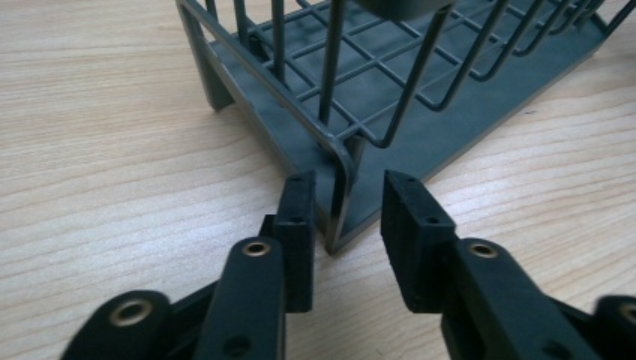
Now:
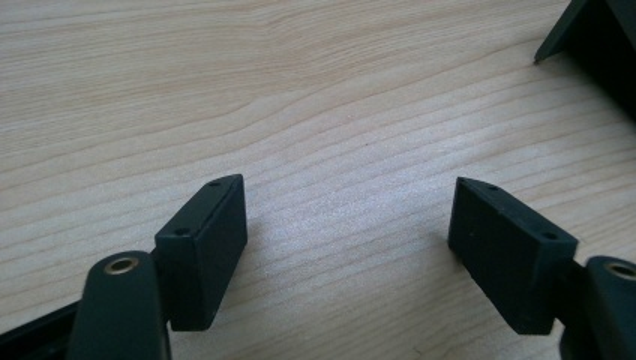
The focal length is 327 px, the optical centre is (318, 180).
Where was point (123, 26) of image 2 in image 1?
[134, 61]
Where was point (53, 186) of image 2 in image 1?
[70, 205]
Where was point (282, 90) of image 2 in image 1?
hidden
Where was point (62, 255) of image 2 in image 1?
[79, 267]
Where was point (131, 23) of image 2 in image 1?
[141, 59]
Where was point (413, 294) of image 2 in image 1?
[378, 306]
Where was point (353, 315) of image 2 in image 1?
[328, 323]
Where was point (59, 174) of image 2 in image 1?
[76, 195]
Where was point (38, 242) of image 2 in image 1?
[58, 254]
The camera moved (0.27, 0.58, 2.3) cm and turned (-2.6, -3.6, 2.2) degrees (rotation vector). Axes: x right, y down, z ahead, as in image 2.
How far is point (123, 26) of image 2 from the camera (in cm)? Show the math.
In image 1: (134, 61)
Lens distortion: small
With the camera's turn undone = (134, 61) rotated by (2.6, 3.6, -2.2) degrees = (153, 55)
Shift in x = 153 - 123 = 30 px
Pixels from centre = 153 - 318 = -165 px
Depth = (focal length · move right - pixels from centre · move ahead) / shift = (327 · 0.27 - (-165) · 2.3) / 30 = (88.29 - (-379.5)) / 30 = 467.79 / 30 = 15.6 cm
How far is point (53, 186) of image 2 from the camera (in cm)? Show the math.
In image 1: (70, 205)
Lens distortion: small
With the camera's turn undone = (70, 205) rotated by (2.6, 3.6, -2.2) degrees = (102, 198)
Shift in x = 102 - 53 = 49 px
Pixels from centre = 102 - 318 = -216 px
Depth = (focal length · move right - pixels from centre · move ahead) / shift = (327 · 0.27 - (-216) · 2.3) / 49 = (88.29 - (-496.8)) / 49 = 585.09 / 49 = 11.9 cm
